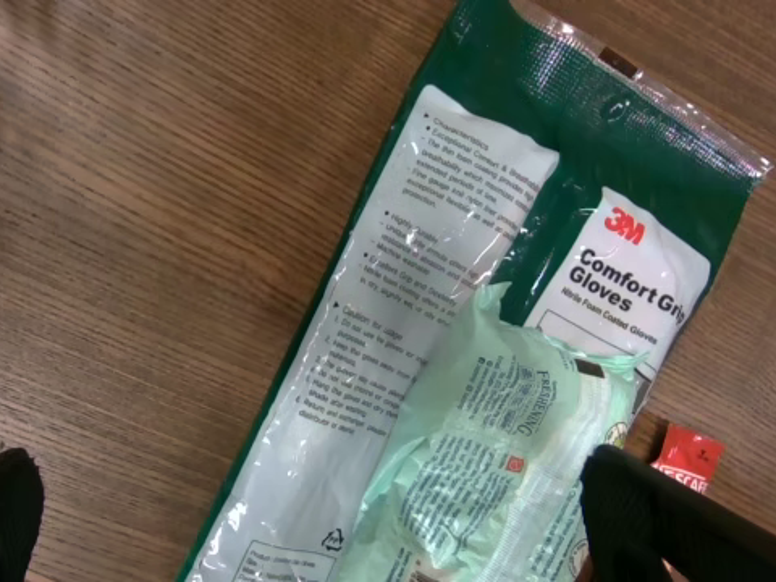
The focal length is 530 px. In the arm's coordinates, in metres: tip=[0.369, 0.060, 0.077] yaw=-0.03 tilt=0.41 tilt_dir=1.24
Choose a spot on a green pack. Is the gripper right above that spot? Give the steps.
Green pack: pixel (492, 324)
Spot straight below the gripper: (281, 374)
Offset right in the image: about 0.055 m
Offset up in the image: about 0.022 m
Image right, in the arm's axes = (cos(yaw), sin(yaw)) = (cos(-0.03), sin(-0.03)) = (1.000, -0.030)
Image up, in the arm's axes = (-sin(yaw), cos(yaw)) = (0.030, 1.000)
Move = offset right * image right + offset up * image up = 0.055 * (1.000, -0.030) + 0.022 * (0.030, 1.000) = (0.056, 0.020) m
Target = tip + move = (0.369, 0.060) + (0.056, 0.020) = (0.425, 0.080) m
Distance to move = sqrt(0.056^2 + 0.020^2) = 0.059 m
Lined up (within 0.02 m)? 0.059 >= 0.02, so no
